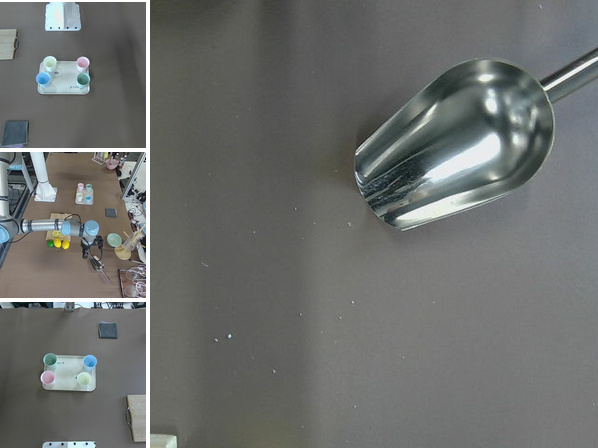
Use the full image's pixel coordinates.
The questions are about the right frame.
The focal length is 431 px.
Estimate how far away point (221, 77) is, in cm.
33.2
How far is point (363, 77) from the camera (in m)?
0.335
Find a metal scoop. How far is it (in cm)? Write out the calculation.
Location: (463, 140)
Opposite edges: (480, 59), (550, 149)
Span in the image = √((550 - 480)² + (149 - 59)²) = 114 px
Actual span ≈ 8.1 cm
Depth = focal length · actual span / span in the image = 431 · 8.1 / 114 = 30.6 cm
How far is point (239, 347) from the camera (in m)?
0.347
